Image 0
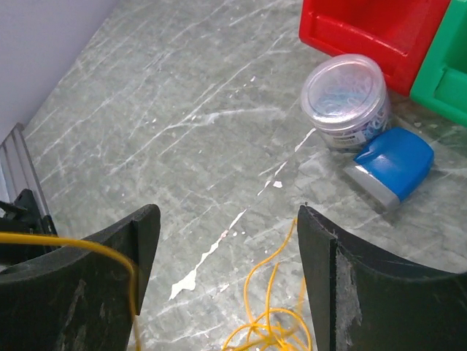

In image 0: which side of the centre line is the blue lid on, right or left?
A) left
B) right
B
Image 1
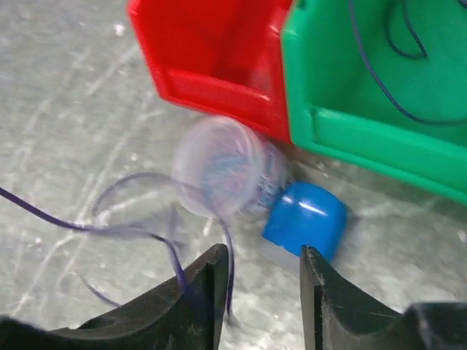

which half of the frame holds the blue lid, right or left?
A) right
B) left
A
